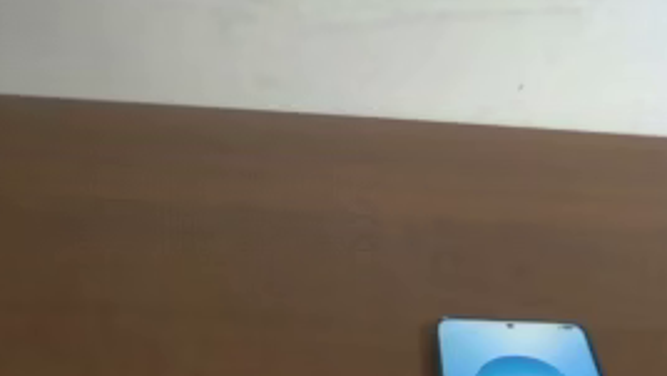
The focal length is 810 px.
In the actual world, the spot at [528, 128] is how far from the spot at [551, 297] in centimetres? Tell me briefly.
Straight line: 22.6 cm.
How far back from the lens is the spot at [65, 237] in centimetres? Tell me briefly.
The spot at [65, 237] sits about 46.2 cm away.
Tell me if the spot at [70, 85] is beyond 30 cm from the camera.
Yes.
Can you tell if the spot at [391, 225] is more than 31 cm away from the camera?
Yes.
how far is it the spot at [70, 85] to the spot at [65, 237]
Give it in centimetres. Tell me briefly.
Looks like 20.3 cm.
How far from the camera would you say the spot at [528, 128] is in centimetres? Tell me briefly.
62.8 cm or so.
